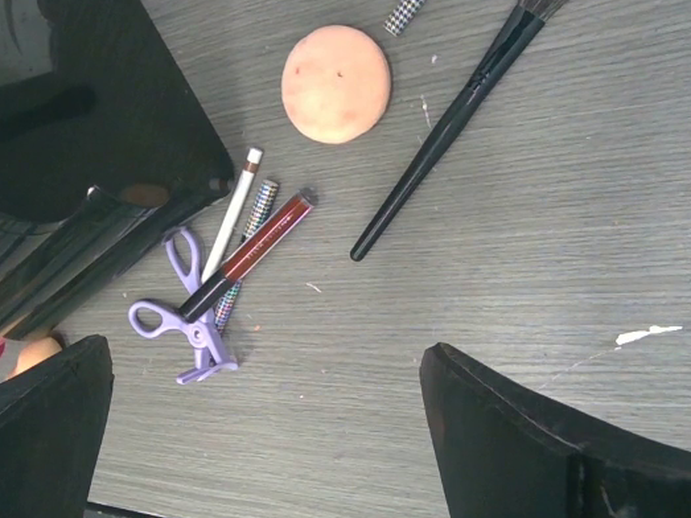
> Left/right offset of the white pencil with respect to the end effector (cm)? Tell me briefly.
Should be 1.4 centimetres to the left.
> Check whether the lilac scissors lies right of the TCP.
no
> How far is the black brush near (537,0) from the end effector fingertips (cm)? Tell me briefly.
Distance is 21.3 centimetres.
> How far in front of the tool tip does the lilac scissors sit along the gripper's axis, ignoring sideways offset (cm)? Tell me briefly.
About 11.2 centimetres.
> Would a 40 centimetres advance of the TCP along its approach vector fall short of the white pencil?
no
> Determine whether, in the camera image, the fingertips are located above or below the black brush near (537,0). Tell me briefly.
In the camera image, the fingertips are below the black brush near (537,0).
